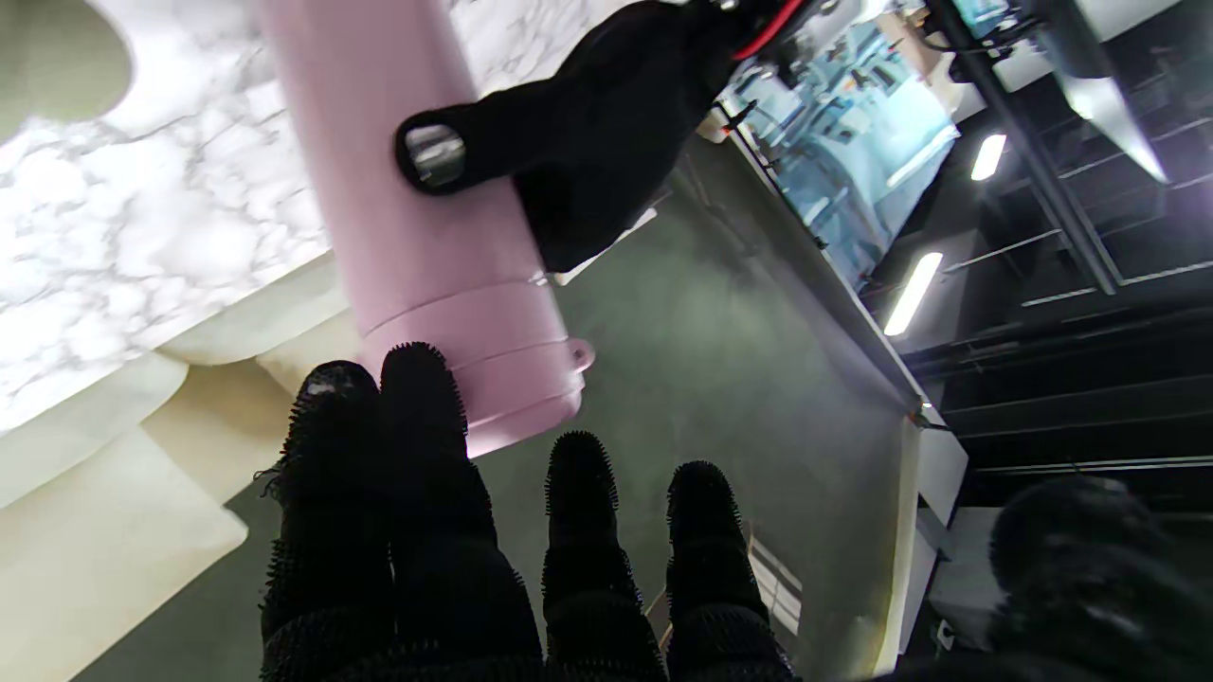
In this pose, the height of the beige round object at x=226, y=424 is four inches.
